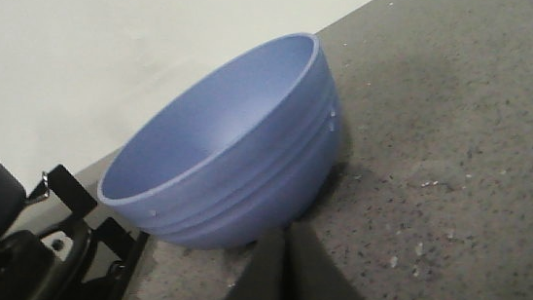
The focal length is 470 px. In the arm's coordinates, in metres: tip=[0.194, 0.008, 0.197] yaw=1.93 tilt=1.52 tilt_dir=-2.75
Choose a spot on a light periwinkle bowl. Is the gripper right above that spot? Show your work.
Light periwinkle bowl: at (184, 143)
Spot straight below the gripper: below the picture
Offset right in the picture ~ -0.095 m
Offset up in the picture ~ 0.205 m
Picture right, in the arm's axes = (cos(yaw), sin(yaw)) = (cos(1.93), sin(1.93)) = (-0.352, 0.936)
Picture up, in the arm's axes = (-sin(yaw), cos(yaw)) = (-0.936, -0.352)
Move = offset right * picture right + offset up * picture up = -0.095 * (-0.352, 0.936) + 0.205 * (-0.936, -0.352) = (-0.158, -0.161) m
Goal = tip + move = (0.194, 0.008) + (-0.158, -0.161) = (0.036, -0.153) m
Length of the move = sqrt((-0.158)**2 + (-0.161)**2) = 0.226 m
Lined up (within 0.02 m)? 0.226 >= 0.02, so no
